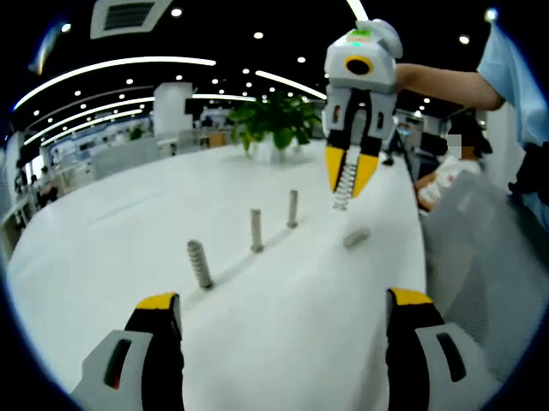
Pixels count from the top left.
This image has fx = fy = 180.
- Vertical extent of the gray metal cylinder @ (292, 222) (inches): 2
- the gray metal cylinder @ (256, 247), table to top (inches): 2
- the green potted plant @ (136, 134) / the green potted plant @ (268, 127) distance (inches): 108
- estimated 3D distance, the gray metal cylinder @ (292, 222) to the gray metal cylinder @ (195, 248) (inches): 7
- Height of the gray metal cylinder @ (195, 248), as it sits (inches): 2
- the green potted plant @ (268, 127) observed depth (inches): 24
